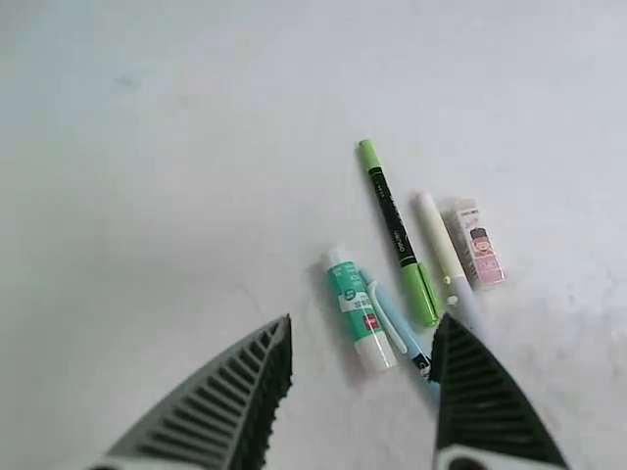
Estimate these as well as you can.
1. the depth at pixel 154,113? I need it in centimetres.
29.1 cm
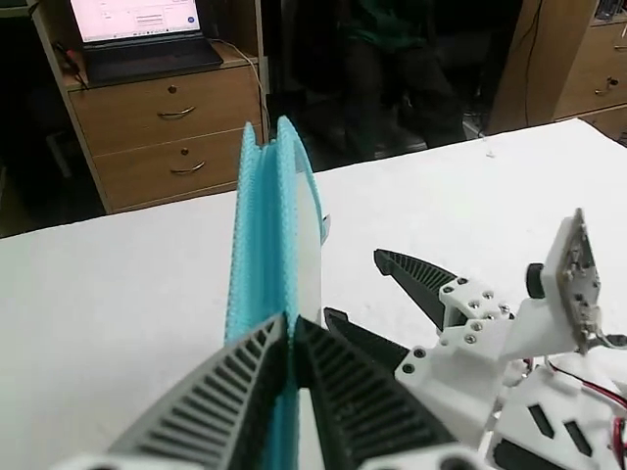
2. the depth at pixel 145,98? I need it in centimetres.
114.7 cm
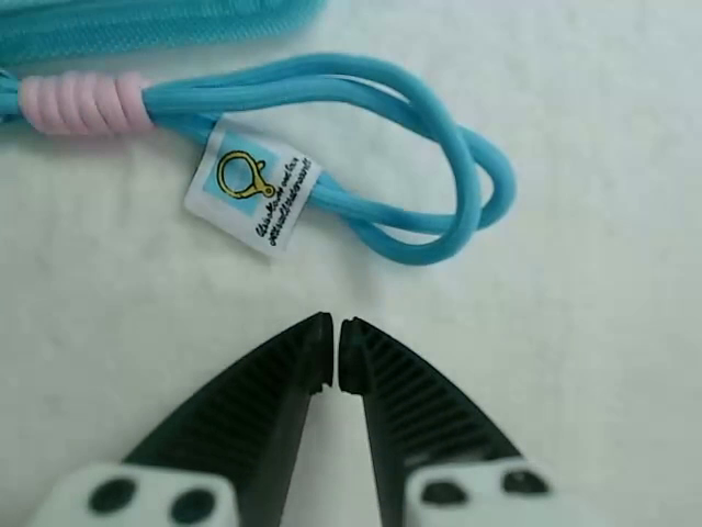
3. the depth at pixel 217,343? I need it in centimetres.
14.8 cm
